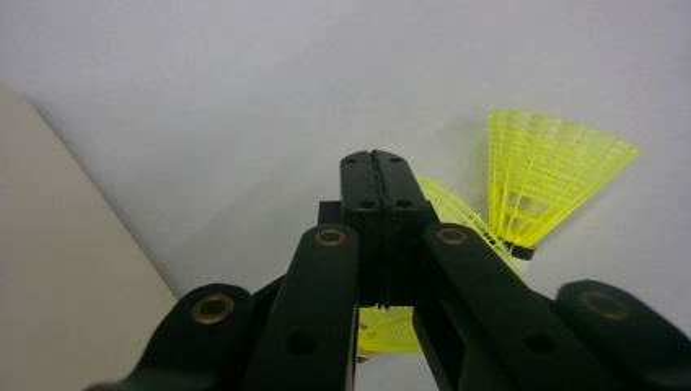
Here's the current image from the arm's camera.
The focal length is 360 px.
> Distance from the surface at column 83, row 158 to the surface at column 199, row 237?
A) 52mm
B) 82mm
B
> Distance from the surface at column 173, row 28 to the surface at column 28, row 28?
A) 87mm
B) 172mm
C) 340mm
A
> Distance from the surface at column 396, row 267 to the surface at column 162, row 344?
A) 26mm
B) 55mm
B
